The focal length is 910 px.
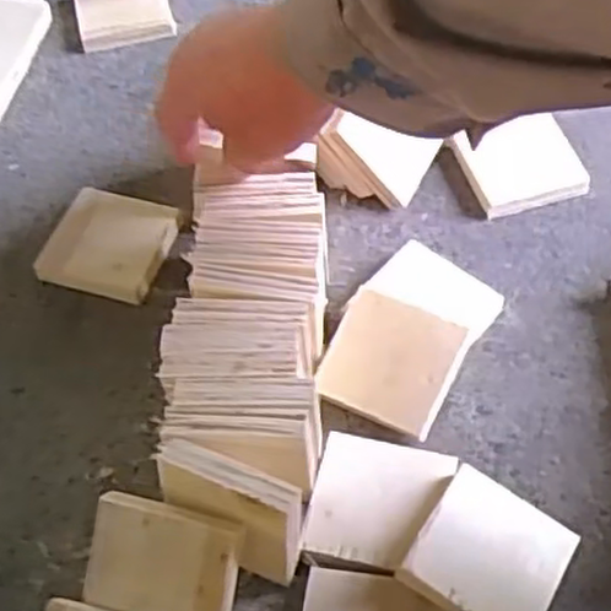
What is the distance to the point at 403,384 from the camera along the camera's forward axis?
1.709 ft

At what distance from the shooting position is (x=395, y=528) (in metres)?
0.480

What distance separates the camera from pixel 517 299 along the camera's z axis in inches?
22.68

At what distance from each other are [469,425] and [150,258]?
0.229m

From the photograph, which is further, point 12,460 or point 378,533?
point 12,460

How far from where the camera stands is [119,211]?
0.618 metres

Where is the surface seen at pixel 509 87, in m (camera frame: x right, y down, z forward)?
(0.079, -0.084, 0.352)

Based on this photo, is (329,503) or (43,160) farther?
(43,160)

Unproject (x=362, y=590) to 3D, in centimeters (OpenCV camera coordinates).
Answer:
(2.9, 14.6, 46.1)

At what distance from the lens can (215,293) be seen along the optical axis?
0.505 metres

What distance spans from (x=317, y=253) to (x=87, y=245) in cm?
16.2

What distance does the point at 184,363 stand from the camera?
0.478 meters

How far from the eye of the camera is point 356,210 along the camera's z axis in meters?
0.625

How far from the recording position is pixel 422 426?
0.512m

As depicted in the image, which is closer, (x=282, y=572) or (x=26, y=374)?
(x=282, y=572)

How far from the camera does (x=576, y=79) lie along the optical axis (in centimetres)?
33.8

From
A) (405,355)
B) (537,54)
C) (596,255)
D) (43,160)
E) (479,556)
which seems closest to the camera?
(537,54)

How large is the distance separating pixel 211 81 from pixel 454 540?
0.870ft

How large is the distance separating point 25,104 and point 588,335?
44.6 cm

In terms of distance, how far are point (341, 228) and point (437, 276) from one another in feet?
0.261

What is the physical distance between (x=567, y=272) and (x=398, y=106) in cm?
22.4

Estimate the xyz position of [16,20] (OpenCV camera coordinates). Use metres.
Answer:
(-0.225, -0.223, 0.732)

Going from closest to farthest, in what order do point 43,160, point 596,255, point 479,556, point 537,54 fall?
point 537,54 < point 479,556 < point 596,255 < point 43,160
